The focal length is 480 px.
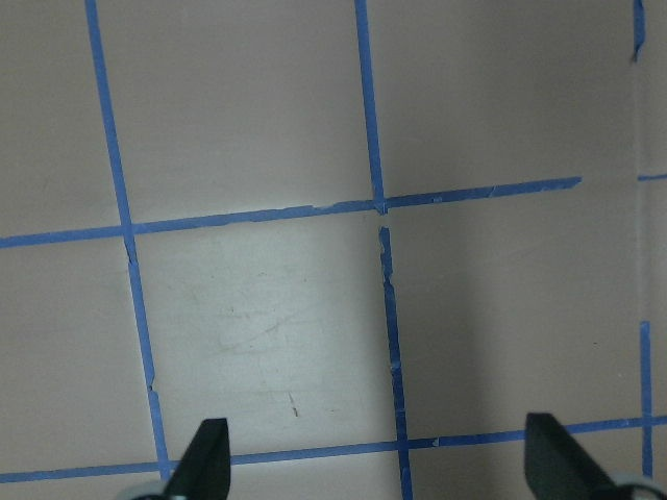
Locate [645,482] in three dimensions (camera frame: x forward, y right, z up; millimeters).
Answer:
(483, 311, -232)

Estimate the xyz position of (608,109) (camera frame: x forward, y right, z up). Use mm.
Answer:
(439, 247, 130)

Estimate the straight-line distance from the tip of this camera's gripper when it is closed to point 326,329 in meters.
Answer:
0.311

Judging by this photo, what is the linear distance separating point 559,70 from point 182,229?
376 mm

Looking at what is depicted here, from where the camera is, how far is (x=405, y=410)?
47.9 centimetres

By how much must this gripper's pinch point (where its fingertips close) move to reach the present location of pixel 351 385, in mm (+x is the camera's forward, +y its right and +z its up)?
(316, 3, -75)

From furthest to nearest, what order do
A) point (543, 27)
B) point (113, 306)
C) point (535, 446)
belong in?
point (113, 306) → point (543, 27) → point (535, 446)

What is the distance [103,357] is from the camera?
47.6 centimetres

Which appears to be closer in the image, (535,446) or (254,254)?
(535,446)

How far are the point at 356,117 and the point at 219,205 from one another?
152 mm

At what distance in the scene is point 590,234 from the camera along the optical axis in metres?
0.454

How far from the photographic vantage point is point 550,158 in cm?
44.6

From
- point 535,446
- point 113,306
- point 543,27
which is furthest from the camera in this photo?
point 113,306

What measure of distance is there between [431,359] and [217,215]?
0.250m

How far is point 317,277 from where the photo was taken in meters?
0.463

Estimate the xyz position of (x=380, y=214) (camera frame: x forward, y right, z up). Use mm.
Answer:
(454, 42, 36)

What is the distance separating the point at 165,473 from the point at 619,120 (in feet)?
1.825

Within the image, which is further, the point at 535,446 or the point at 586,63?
the point at 586,63

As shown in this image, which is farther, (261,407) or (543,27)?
(261,407)

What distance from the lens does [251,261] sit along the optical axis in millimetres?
462

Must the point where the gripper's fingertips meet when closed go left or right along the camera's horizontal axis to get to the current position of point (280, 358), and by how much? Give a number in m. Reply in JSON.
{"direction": "left", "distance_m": 0.067}

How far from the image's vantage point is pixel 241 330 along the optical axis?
471 millimetres

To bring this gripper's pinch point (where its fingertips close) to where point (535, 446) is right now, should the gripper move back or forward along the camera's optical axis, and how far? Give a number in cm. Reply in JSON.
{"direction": "back", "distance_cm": 2.3}

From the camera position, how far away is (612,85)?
0.436m

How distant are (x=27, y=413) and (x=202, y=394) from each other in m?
0.180

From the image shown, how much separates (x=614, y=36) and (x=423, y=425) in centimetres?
40.3

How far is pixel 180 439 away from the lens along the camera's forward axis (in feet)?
1.594
